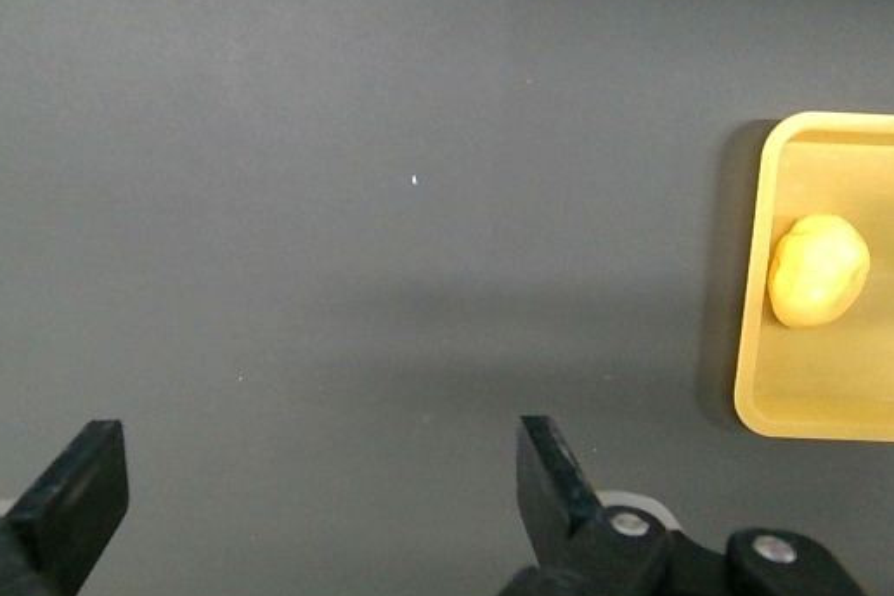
Q: gripper aperture needed for the potato? Measure in centimetres.
A: ~8.6 centimeters.
Q: What's the spatial distance between the potato located at column 820, row 272 and the tray located at column 777, row 399? Measure in centimetres.
A: ~12.4 centimeters.
Q: Need depth of the tray from the camera. Measure in centimetres.
A: ~55.9 centimeters.
